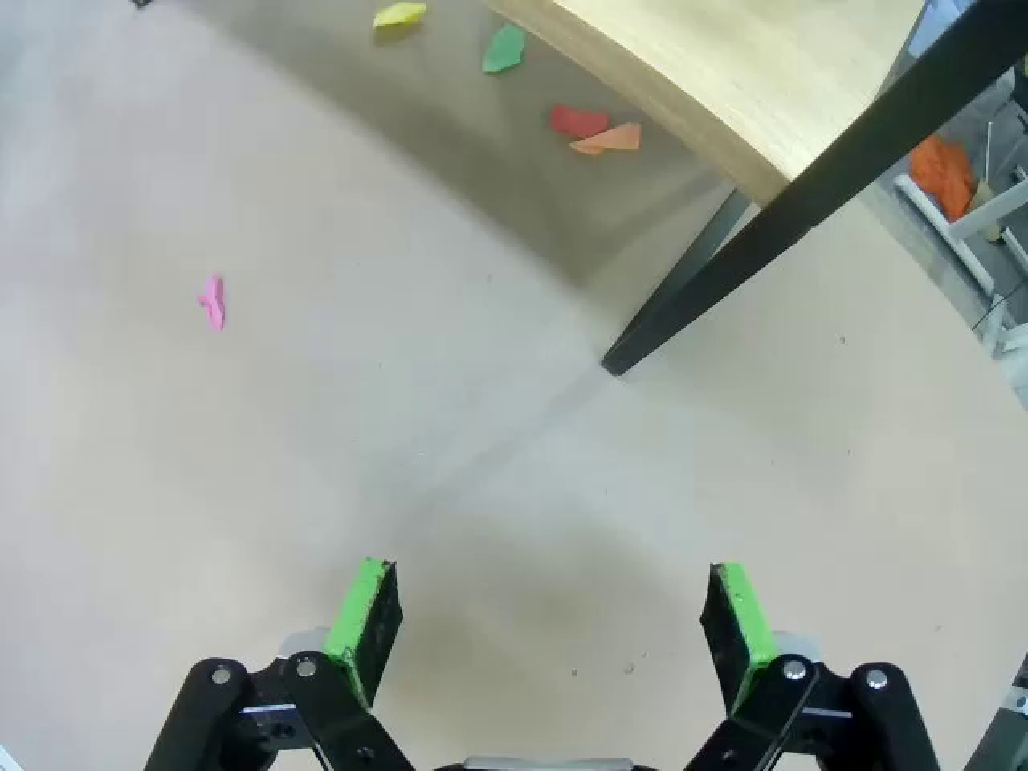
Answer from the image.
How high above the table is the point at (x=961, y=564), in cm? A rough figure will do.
Approx. 0 centimeters.
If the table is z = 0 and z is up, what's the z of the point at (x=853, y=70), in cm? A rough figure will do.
Approx. 16 centimeters.
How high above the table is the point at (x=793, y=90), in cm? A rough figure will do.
Approx. 16 centimeters.
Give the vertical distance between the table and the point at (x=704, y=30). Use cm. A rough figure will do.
Approx. 16 centimeters.
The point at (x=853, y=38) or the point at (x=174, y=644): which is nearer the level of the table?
The point at (x=174, y=644).
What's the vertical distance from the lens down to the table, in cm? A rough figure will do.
Approx. 26 centimeters.
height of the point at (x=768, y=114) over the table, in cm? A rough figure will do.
Approx. 16 centimeters.
